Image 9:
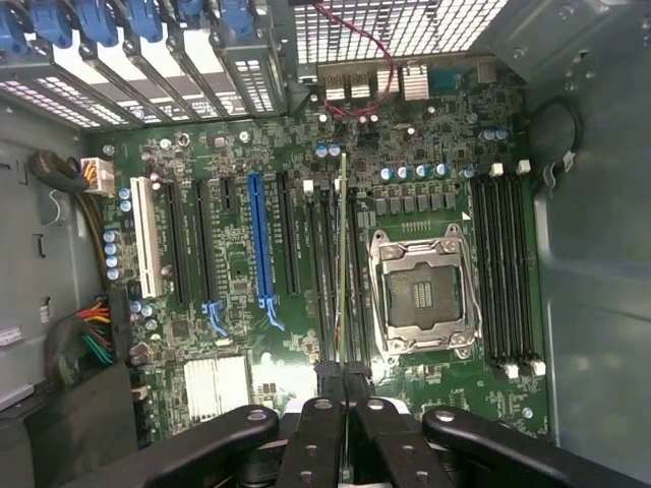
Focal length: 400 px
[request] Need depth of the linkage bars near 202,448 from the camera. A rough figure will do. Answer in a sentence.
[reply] It's about 8 centimeters away.
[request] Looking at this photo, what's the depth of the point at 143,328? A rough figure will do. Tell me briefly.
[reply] Approximately 30 centimeters.
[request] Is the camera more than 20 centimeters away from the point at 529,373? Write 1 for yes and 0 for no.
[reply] 1
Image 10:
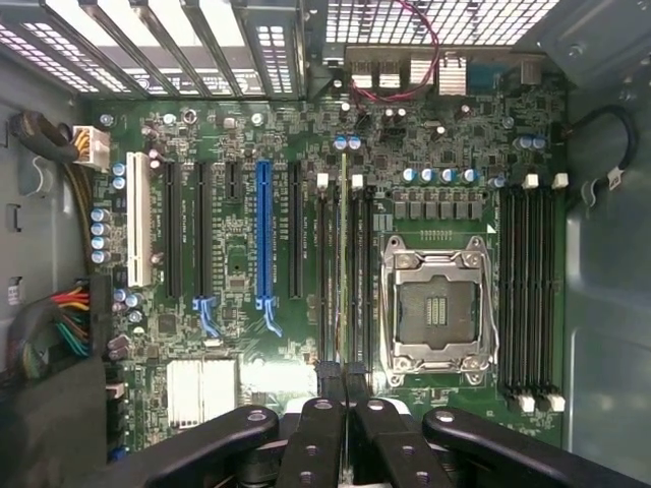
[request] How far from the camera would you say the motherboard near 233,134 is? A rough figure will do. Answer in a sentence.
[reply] The motherboard near 233,134 sits about 27 centimeters away.
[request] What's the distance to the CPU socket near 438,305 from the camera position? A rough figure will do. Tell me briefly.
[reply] Depth: 27 centimeters.
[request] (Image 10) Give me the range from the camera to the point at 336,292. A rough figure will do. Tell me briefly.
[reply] Roughly 27 centimeters from the viewpoint.
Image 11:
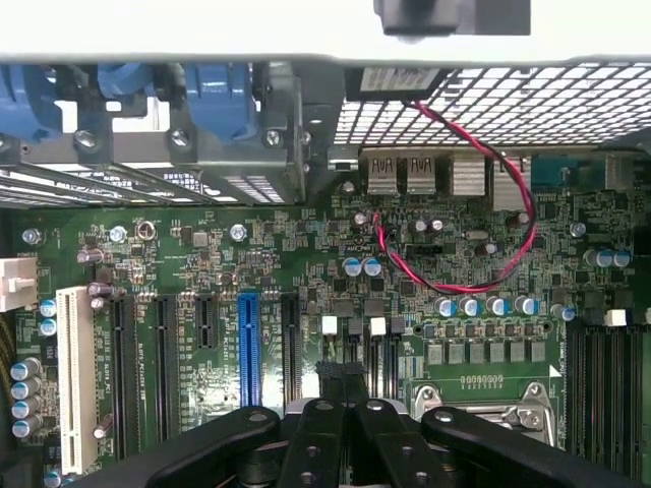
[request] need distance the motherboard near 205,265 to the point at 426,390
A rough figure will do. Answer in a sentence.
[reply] I get 13 centimeters.
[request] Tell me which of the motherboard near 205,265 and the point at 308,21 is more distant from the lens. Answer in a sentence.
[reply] The motherboard near 205,265 sits farther back.
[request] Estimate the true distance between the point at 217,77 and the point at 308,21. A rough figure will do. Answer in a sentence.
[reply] I get 3 centimeters.
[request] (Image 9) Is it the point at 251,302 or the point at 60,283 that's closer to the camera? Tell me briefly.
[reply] The point at 60,283, I think.
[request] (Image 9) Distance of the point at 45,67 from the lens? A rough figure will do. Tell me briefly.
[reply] 19 centimeters or so.
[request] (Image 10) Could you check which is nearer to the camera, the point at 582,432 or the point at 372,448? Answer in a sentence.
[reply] That's the point at 372,448.
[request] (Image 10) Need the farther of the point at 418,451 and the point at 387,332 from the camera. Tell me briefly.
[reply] the point at 387,332
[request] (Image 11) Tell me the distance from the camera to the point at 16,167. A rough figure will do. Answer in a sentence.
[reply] That's 9 centimeters.
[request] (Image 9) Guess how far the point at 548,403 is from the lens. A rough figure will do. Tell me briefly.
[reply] Close to 31 centimeters.
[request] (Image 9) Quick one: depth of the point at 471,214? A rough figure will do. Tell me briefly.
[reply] Approximately 30 centimeters.
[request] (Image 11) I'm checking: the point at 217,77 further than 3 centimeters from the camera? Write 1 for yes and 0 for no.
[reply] 1
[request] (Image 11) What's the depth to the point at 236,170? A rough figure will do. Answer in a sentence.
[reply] It's 10 centimeters away.
